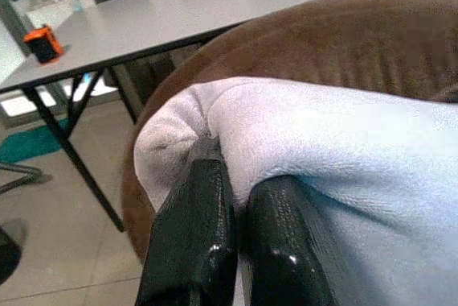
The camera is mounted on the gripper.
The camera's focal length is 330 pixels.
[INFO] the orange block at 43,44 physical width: 7.2 centimeters
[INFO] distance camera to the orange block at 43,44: 86.5 centimeters
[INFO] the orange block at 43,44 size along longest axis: 10.2 centimeters
